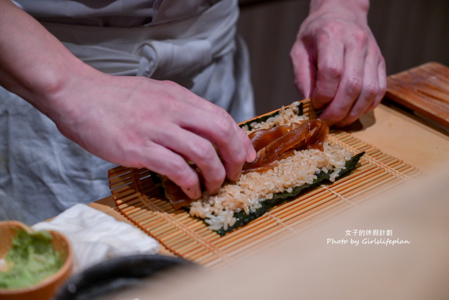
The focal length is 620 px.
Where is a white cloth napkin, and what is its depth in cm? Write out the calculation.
Pixel: (98, 236)
Opposite edges: (32, 226), (158, 249)
Size in the image = sqrt((158 - 32)^2 + (249 - 226)^2) = 128 px
Physical size ≈ 9.8 cm
Depth = focal length * physical size / size in the image = 620 * 9.8 / 128 = 47.5 cm
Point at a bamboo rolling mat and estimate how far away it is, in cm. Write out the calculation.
Pixel: (265, 226)
Opposite edges: (137, 226), (418, 172)
Size in the image = sqrt((418 - 137)^2 + (226 - 172)^2) = 286 px
Physical size ≈ 23.9 cm
Depth = focal length * physical size / size in the image = 620 * 23.9 / 286 = 51.8 cm
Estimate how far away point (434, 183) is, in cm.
43.4
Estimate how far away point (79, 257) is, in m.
0.443
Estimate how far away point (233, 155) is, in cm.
50.2
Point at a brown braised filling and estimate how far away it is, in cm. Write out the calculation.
Pixel: (265, 151)
Opposite edges: (166, 197), (326, 124)
Size in the image = sqrt((326 - 166)^2 + (197 - 124)^2) = 176 px
Physical size ≈ 16.0 cm
Depth = focal length * physical size / size in the image = 620 * 16.0 / 176 = 56.4 cm
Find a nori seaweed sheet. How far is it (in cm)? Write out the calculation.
Pixel: (277, 196)
Opposite edges: (187, 210), (363, 153)
Size in the image = sqrt((363 - 187)^2 + (210 - 153)^2) = 185 px
Physical size ≈ 15.6 cm
Depth = focal length * physical size / size in the image = 620 * 15.6 / 185 = 52.3 cm
